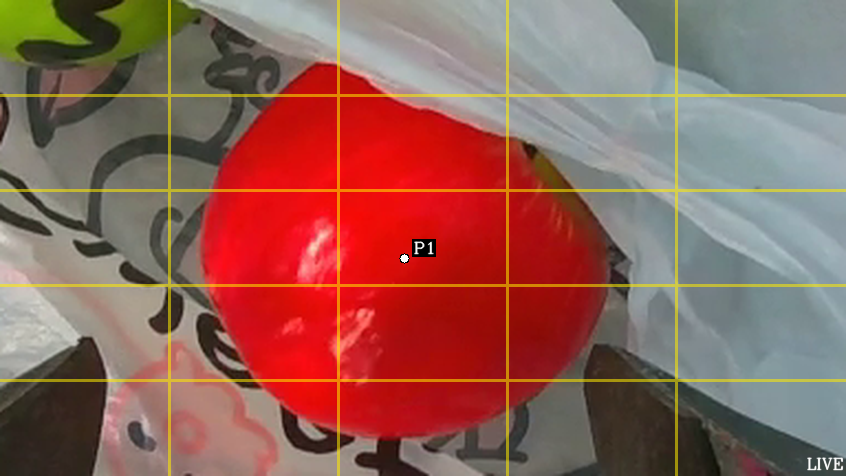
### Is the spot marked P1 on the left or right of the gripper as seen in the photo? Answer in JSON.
{"answer": "right"}

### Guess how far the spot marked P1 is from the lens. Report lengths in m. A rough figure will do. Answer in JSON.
{"answer_m": 0.15}

